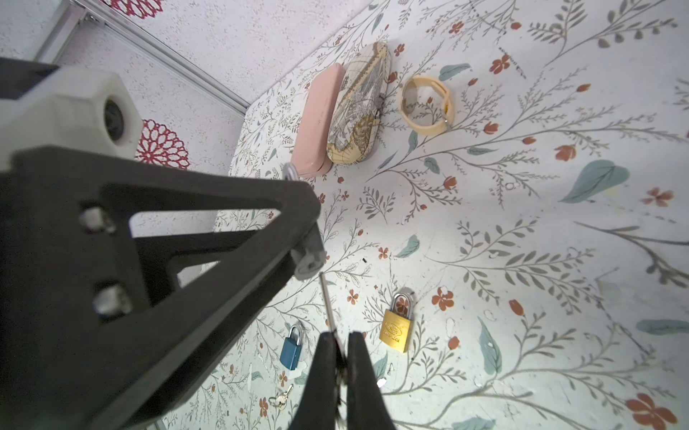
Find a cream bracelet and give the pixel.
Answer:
(424,104)

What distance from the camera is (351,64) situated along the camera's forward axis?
32.2 centimetres

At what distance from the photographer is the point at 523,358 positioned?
0.493 ft

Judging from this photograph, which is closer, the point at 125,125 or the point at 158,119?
the point at 125,125

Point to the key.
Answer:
[327, 305]

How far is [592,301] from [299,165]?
310 millimetres

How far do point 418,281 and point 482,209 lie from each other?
76mm

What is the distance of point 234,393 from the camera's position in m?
0.34

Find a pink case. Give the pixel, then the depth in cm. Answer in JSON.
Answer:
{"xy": [317, 119], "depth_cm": 34.7}

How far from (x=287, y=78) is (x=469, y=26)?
0.41m

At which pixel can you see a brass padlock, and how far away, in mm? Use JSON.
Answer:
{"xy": [397, 330], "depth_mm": 199}

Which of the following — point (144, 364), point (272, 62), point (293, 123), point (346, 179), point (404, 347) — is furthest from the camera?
point (272, 62)

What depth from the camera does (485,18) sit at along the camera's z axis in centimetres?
24.4

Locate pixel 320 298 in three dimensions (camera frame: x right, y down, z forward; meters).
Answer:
(-0.025, 0.098, 0.281)

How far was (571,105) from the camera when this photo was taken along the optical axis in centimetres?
17.2

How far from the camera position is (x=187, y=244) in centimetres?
11.0

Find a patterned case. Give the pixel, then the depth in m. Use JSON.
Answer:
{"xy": [358, 104], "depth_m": 0.287}

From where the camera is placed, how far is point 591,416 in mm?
126

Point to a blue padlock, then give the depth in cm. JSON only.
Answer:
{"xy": [291, 348], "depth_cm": 27.6}

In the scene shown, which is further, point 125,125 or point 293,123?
point 293,123

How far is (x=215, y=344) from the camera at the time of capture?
0.307 ft

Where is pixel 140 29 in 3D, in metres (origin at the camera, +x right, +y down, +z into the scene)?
(-0.477, -0.399, 0.568)

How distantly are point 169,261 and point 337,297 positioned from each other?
7.41 inches
